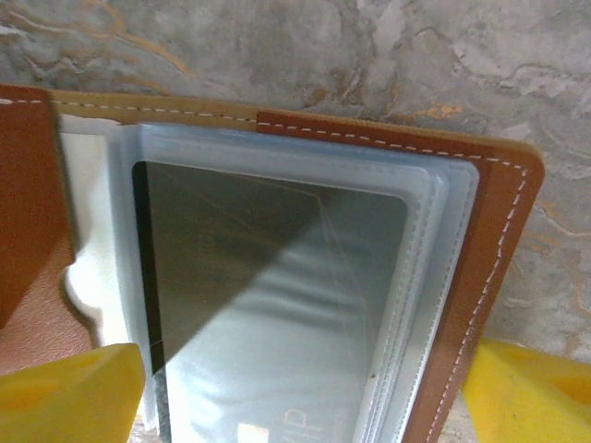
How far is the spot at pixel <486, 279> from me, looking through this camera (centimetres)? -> 7.8cm from the camera.
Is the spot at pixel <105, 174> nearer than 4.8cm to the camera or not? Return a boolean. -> false
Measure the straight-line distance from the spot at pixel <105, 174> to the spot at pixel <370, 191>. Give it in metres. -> roughly 0.059m
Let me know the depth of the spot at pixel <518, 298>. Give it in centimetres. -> Its depth is about 9.4cm.
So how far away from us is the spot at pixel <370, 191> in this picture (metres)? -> Roughly 0.075m from the viewpoint.
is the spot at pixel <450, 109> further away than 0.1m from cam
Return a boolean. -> false
